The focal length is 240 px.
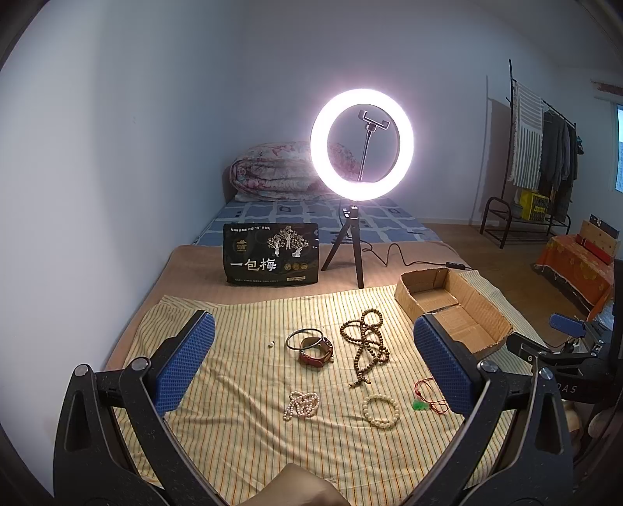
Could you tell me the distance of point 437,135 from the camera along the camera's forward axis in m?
1.66

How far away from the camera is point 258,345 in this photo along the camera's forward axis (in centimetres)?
40.5

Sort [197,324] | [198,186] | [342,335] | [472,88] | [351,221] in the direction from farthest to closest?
[472,88]
[198,186]
[351,221]
[342,335]
[197,324]

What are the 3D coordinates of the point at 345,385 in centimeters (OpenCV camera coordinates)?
(5.3, 22.2, 33.3)

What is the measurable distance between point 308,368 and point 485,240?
2039 mm

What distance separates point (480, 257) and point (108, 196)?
196.7 centimetres

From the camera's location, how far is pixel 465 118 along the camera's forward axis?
1577 mm

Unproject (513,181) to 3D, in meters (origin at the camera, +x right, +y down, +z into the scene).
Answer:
(1.711, -0.544, 1.445)

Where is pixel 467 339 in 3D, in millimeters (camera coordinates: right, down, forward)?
(318, 194, 390)

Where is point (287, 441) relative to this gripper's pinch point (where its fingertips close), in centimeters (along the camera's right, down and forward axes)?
(-3.4, 23.1, 11.3)

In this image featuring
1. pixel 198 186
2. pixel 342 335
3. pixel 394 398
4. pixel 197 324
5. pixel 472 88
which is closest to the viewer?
pixel 197 324

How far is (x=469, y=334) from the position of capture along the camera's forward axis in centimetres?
40.2

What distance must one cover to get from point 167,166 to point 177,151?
9.1 centimetres

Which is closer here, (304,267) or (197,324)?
(197,324)

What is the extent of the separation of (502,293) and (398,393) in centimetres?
122.8

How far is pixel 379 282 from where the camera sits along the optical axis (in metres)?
0.61

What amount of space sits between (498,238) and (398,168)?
1818 millimetres

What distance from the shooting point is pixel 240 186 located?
1242 millimetres

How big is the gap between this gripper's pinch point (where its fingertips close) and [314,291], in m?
0.45

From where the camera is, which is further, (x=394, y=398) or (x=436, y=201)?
(x=436, y=201)

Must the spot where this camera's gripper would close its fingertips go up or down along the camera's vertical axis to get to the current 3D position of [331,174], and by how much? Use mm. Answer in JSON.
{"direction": "up", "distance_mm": 186}

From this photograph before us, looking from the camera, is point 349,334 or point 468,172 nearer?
point 349,334

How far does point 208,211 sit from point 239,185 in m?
0.29

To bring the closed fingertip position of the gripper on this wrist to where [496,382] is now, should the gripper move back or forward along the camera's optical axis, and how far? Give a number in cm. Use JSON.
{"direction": "back", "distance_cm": 7.9}

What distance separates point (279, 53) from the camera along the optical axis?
4.262 feet

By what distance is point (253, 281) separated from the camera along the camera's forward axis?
574mm

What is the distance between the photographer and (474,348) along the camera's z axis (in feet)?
1.20
